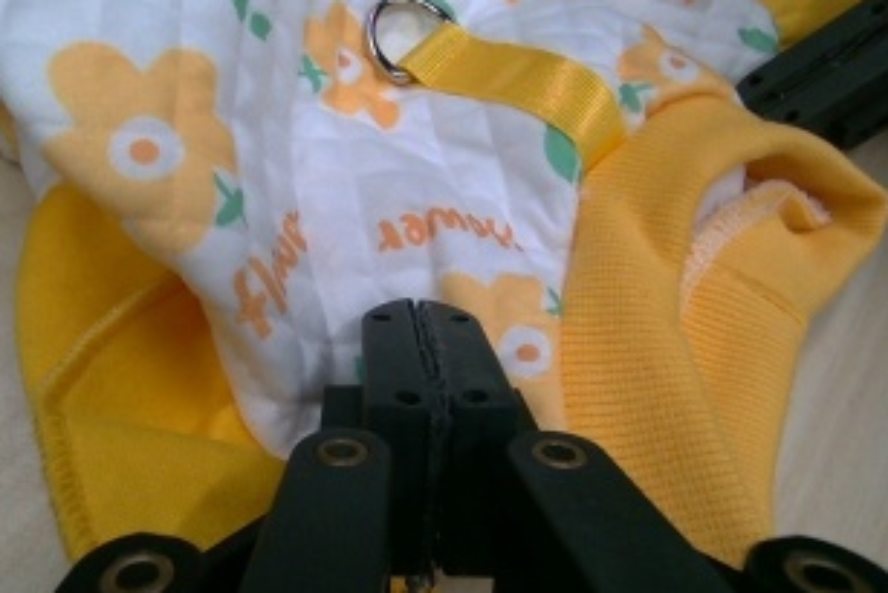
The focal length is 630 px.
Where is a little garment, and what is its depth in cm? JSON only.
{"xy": [273, 192], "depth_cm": 9.7}
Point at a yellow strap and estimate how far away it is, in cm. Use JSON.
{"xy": [513, 73], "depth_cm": 12.4}
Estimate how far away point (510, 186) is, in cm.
11.0
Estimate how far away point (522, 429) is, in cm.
7.6
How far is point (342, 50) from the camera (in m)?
0.131
